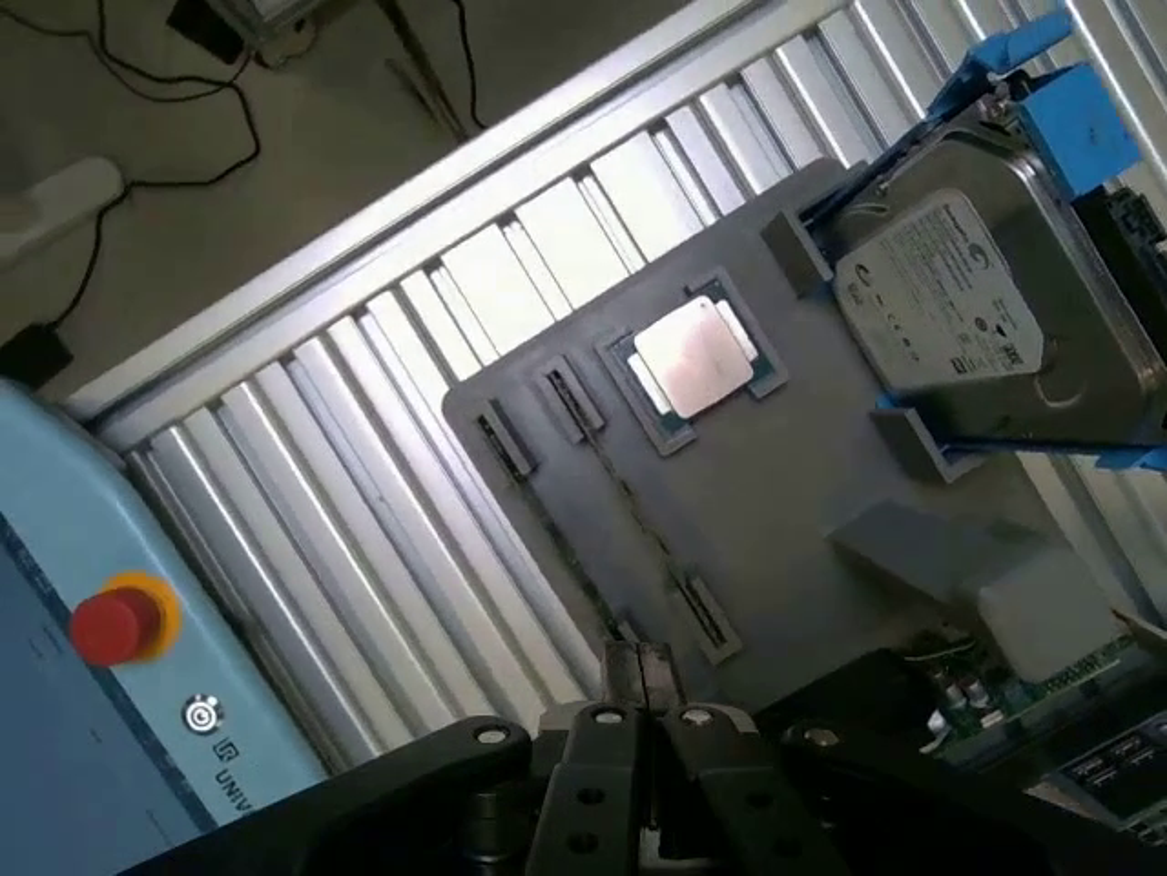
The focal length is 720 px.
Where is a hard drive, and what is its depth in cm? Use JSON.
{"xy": [958, 309], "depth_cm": 22.5}
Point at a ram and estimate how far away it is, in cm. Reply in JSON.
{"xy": [624, 511], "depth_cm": 32.1}
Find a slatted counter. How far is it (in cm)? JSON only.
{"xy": [363, 491], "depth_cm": 33.8}
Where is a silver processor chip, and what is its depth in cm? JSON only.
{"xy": [693, 356], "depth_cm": 30.4}
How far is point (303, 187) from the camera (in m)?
1.207
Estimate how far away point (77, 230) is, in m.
1.240
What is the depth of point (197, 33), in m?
1.211
